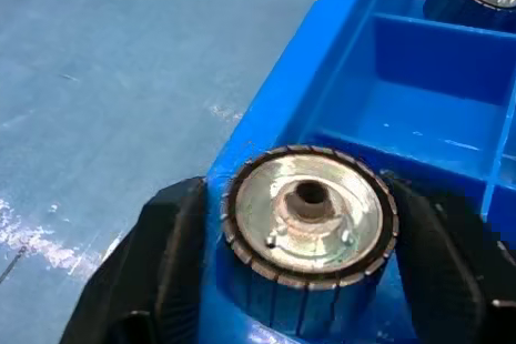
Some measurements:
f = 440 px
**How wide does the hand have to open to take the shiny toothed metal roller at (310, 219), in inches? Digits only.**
1.4

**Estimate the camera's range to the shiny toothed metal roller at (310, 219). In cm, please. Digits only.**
9.2

